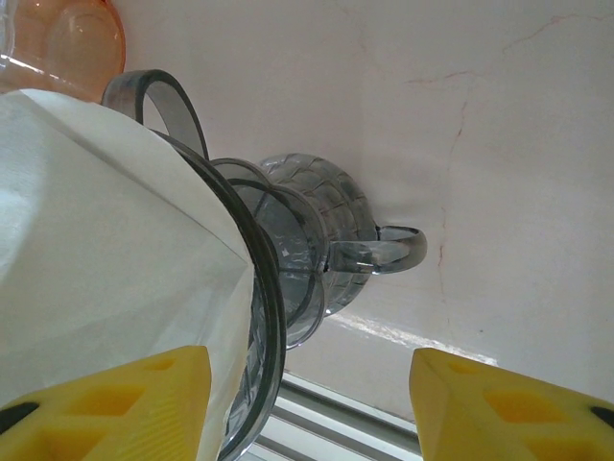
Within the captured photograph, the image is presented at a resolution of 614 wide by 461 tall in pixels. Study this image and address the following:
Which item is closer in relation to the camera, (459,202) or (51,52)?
(459,202)

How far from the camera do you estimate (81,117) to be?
9.5 cm

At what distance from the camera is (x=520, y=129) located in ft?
0.721

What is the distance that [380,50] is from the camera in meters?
0.238

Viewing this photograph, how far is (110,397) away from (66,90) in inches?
12.66

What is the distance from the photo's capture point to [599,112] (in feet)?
0.681

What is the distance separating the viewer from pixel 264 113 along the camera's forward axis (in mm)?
266

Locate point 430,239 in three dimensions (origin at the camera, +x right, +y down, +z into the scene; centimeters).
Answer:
(8.0, 0.6, 24.2)

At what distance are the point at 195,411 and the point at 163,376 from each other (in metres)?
0.016

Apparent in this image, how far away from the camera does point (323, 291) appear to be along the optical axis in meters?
0.169

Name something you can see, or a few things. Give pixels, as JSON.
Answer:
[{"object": "clear glass cup", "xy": [321, 216]}, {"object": "filter", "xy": [96, 221]}, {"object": "orange glass", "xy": [58, 38]}]

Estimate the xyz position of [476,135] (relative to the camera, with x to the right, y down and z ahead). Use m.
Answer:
(0.104, -0.057, 0.227)

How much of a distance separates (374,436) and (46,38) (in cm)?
40.9

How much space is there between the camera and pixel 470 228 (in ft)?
0.768

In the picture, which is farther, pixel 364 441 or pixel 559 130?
pixel 364 441

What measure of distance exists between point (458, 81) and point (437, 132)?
32mm

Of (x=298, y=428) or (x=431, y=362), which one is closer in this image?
(x=431, y=362)

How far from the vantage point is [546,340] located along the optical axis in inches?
8.99
